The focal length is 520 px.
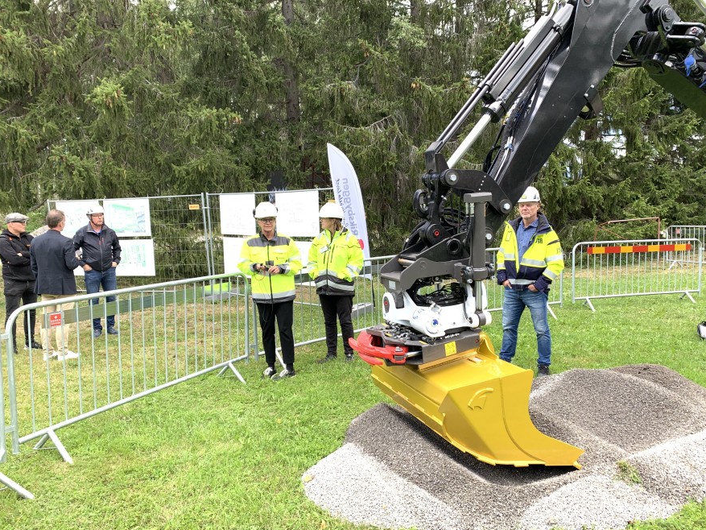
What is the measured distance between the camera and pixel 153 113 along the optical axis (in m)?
11.9

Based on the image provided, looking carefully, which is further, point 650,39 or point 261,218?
point 261,218

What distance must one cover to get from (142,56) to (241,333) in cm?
745

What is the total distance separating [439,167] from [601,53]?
144cm

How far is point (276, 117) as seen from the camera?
14.2 meters

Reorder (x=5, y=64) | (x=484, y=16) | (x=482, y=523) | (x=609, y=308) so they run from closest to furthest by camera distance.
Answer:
(x=482, y=523), (x=609, y=308), (x=5, y=64), (x=484, y=16)

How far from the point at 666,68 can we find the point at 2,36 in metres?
11.7

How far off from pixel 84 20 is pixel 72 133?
7.83 ft

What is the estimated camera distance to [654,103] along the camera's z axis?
1498 centimetres

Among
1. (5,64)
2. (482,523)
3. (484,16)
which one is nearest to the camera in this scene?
(482,523)

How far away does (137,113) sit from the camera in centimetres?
1219

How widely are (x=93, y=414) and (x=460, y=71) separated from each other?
12385 mm

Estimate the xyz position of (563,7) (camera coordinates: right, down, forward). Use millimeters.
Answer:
(1411, -1721, 3509)

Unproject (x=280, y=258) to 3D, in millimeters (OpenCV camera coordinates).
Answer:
(-812, -76, 5812)

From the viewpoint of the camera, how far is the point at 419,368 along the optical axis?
3341 mm

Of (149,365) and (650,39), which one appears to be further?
(149,365)

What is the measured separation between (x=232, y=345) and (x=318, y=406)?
2397 mm

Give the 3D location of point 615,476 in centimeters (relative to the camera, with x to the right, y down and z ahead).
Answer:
(172, 139, 341)

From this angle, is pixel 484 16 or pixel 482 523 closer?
pixel 482 523

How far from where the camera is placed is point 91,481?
375 centimetres

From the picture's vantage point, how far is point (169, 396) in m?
5.42

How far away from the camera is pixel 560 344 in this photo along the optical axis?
691cm

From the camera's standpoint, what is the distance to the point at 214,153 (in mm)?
11915
